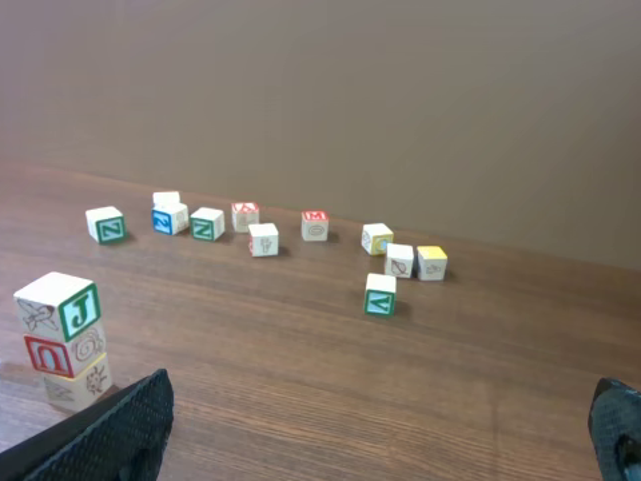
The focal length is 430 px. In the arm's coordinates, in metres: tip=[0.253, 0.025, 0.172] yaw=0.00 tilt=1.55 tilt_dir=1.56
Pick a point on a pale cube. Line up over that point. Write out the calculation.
Pale cube: pixel (58, 301)
Going straight down, the gripper lands: below the picture
Error right in the picture ≈ -0.184 m
Error up in the picture ≈ 0.146 m
Picture right, in the arm's axes = (cos(yaw), sin(yaw)) = (cos(0.00), sin(0.00)) = (1.000, 0.000)
Picture up, in the arm's axes = (-sin(yaw), cos(yaw)) = (0.000, 1.000)
Move = error right · picture right + error up · picture up = -0.184 · (1.000, 0.000) + 0.146 · (0.000, 1.000) = (-0.184, 0.146) m
Target = tip + move = (0.253, 0.025) + (-0.184, 0.146) = (0.069, 0.171) m
Distance to move = √((-0.184)² + 0.146²) = 0.235 m
Lined up before the move (within 0.02 m)? 0.235 ≥ 0.02, so no
